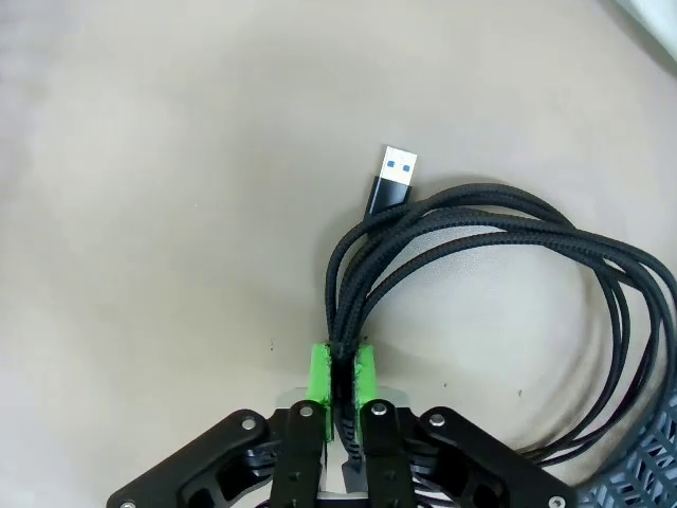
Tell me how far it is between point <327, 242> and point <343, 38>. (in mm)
81
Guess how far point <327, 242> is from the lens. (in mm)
151
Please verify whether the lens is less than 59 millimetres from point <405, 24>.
No
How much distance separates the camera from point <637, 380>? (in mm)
172
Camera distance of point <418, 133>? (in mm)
140
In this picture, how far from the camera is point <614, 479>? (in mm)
180
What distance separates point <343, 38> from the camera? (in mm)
130
